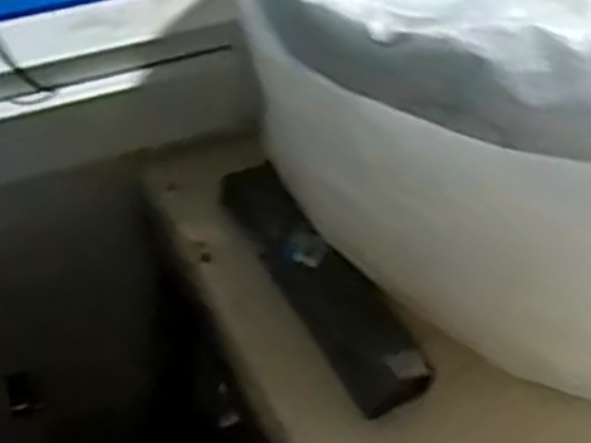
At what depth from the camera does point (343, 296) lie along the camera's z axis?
0.63 m

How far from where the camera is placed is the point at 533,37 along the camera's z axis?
325 millimetres

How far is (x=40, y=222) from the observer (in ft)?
2.27

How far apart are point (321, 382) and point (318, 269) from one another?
7.9 cm

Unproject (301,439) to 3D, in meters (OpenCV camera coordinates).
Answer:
(0.004, 0.137, 0.574)

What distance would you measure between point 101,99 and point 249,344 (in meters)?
0.20

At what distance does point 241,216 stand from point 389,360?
0.536 feet

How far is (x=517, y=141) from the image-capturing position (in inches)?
13.88

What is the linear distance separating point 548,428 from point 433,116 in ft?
1.06

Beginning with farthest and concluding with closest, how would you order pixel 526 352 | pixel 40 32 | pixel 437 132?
pixel 40 32 > pixel 526 352 > pixel 437 132

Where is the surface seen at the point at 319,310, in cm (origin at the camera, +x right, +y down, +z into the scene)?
(1.6, 6.1, 63.2)

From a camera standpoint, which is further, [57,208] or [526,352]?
[57,208]

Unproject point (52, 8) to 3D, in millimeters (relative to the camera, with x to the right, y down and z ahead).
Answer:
(-169, -148, 636)

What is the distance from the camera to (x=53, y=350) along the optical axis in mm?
827

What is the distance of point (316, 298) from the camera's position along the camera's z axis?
636mm

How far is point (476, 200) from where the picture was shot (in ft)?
1.38

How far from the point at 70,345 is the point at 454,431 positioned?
0.39 meters

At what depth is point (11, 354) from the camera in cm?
81.1

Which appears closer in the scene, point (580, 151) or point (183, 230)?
point (580, 151)

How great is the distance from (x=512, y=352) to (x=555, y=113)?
25.7cm

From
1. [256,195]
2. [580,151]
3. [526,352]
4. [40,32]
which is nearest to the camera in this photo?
[580,151]

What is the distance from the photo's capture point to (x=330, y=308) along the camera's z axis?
62.8 cm

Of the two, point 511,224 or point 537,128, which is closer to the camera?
point 537,128
